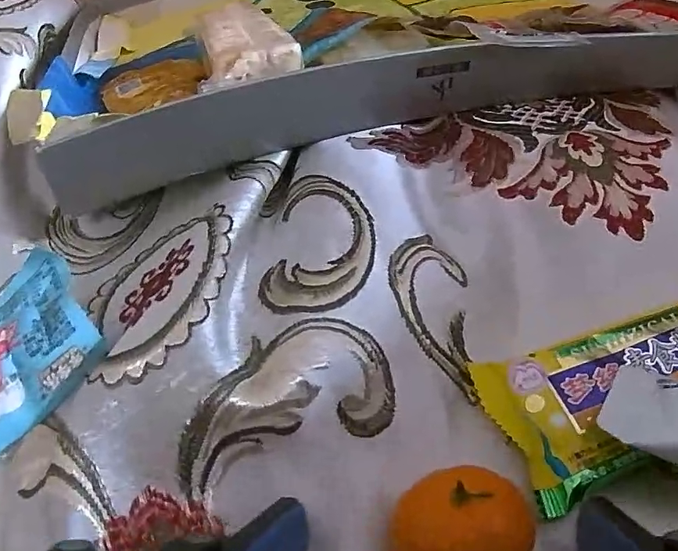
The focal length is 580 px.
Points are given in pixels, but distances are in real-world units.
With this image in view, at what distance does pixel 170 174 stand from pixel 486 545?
0.597 feet

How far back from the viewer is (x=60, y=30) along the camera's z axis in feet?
1.12

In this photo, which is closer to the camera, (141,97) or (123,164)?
(123,164)

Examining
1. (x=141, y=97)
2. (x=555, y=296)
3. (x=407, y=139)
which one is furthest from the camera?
(x=141, y=97)

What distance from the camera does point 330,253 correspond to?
7.76 inches

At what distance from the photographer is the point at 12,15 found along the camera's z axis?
305 millimetres

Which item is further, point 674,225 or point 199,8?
point 199,8

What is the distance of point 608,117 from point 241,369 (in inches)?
7.70

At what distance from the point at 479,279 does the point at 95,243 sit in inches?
6.47

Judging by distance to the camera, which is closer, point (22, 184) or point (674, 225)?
point (674, 225)

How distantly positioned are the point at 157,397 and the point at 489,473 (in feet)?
0.31

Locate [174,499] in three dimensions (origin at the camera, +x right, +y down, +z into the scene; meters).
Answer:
(-0.049, 0.061, 0.153)

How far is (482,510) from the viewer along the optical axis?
0.420 ft

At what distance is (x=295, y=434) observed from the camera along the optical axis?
16.4 cm

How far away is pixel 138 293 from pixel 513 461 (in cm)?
13.7

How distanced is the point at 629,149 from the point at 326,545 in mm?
198

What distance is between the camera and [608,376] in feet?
0.55

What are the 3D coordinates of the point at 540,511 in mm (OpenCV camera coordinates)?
(55, 65, 144)

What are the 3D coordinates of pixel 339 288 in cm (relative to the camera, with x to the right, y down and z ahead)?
(0.0, 0.4, 18.7)

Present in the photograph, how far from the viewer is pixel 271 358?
0.17 metres

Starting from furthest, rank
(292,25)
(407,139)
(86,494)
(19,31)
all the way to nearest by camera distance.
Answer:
(292,25)
(19,31)
(407,139)
(86,494)

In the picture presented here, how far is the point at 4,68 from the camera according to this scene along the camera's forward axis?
279 millimetres

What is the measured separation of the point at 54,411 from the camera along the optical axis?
16.3 cm
